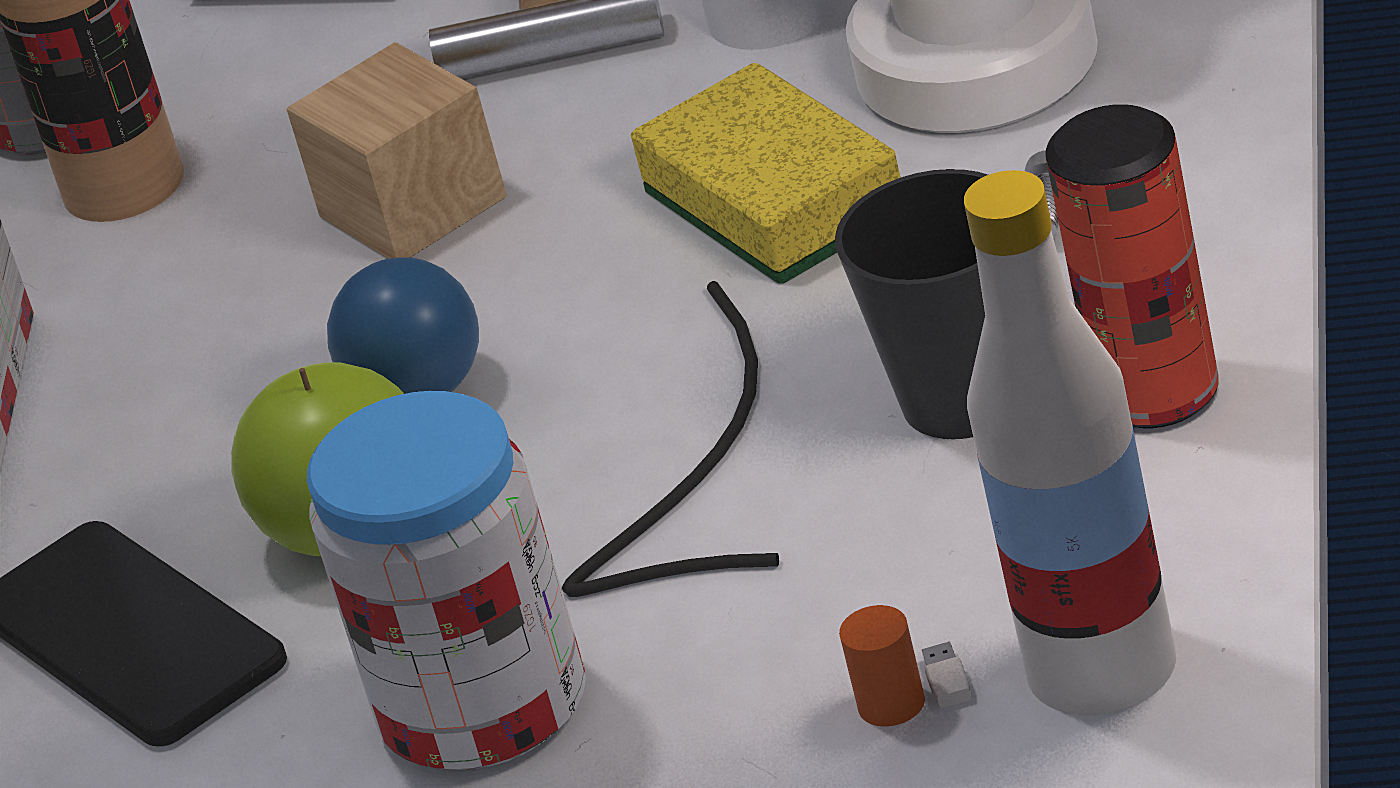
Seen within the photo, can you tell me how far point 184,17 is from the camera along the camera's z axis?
249.5 cm

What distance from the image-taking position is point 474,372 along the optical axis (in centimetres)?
220.5

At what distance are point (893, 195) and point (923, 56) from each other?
0.19m

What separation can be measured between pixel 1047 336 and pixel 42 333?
62.6 centimetres

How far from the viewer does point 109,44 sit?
2311mm

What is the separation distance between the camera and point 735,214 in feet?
7.25

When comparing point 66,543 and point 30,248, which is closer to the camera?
point 66,543

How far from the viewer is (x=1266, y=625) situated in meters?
1.96

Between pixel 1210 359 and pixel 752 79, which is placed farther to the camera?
pixel 752 79

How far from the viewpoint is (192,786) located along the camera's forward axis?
2.02 metres

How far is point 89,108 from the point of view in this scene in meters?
2.32

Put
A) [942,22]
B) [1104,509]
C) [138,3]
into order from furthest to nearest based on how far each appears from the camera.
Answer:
[138,3] → [942,22] → [1104,509]

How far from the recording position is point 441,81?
7.475ft

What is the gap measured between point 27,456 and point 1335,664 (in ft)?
4.44

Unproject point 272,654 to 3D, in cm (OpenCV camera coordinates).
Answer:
(-17.7, 10.8, 206.3)

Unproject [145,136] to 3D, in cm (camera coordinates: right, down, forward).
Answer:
(-26.2, -12.1, 234.5)

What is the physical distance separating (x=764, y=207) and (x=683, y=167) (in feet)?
0.19
